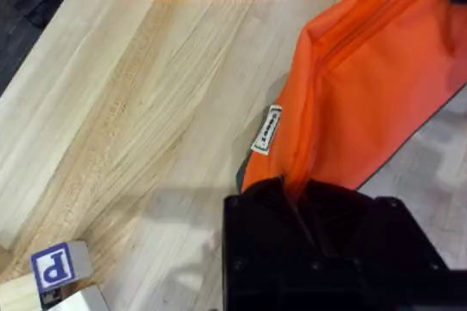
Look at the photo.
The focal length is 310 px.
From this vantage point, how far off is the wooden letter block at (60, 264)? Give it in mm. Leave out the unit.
234
